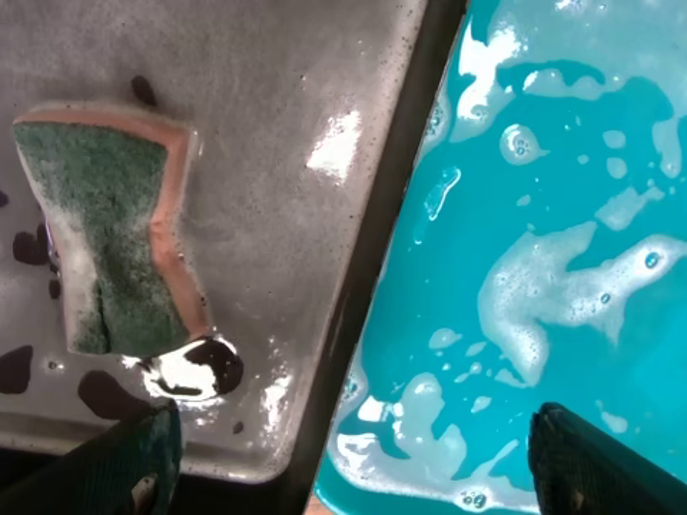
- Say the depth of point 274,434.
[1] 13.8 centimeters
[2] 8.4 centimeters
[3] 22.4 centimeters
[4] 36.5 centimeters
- 3
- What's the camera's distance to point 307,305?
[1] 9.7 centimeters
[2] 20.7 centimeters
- 2
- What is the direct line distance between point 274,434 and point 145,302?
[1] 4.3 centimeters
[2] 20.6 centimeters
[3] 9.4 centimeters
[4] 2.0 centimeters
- 3
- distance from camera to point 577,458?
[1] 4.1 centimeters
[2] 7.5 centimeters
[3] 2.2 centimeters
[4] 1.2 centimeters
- 2
